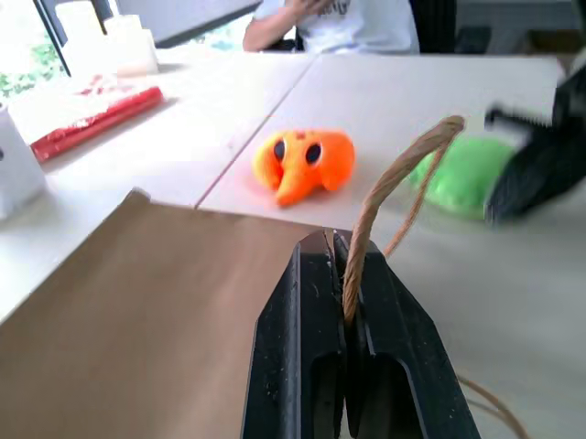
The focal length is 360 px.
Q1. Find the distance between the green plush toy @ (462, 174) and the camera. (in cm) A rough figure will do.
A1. 28 cm

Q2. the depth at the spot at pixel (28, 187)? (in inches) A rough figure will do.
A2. 13 in

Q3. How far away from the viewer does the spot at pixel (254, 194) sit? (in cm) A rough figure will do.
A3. 34 cm

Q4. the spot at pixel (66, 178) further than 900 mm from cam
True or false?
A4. false

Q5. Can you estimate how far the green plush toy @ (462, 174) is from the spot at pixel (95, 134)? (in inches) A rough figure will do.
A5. 17 in

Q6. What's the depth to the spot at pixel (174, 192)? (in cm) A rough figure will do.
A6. 35 cm

